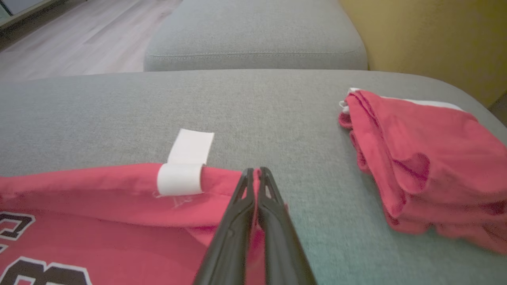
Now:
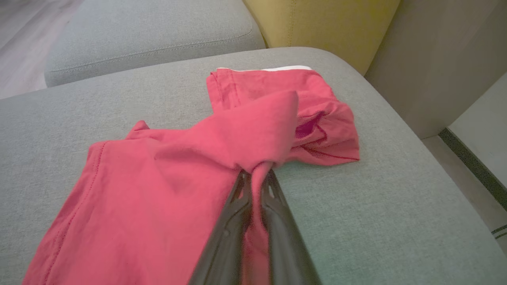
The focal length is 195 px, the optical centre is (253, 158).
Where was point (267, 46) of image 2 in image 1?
[369, 67]
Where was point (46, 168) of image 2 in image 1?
[149, 162]
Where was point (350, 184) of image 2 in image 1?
out of view
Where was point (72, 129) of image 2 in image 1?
[179, 124]
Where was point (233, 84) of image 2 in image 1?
[393, 116]
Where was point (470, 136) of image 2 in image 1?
out of view
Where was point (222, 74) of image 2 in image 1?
[373, 99]
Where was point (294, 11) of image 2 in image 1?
[423, 35]
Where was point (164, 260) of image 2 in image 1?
out of view
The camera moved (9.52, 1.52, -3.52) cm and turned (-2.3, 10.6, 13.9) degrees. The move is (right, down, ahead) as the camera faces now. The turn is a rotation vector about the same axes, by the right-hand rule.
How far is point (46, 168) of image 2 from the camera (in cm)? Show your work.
In image 1: (149, 162)
Lens distortion: too large to triangulate
Estimated depth ≈ 20.5 cm
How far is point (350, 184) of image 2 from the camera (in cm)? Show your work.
In image 1: out of view, so can't triangulate
Estimated depth ≈ 20.4 cm
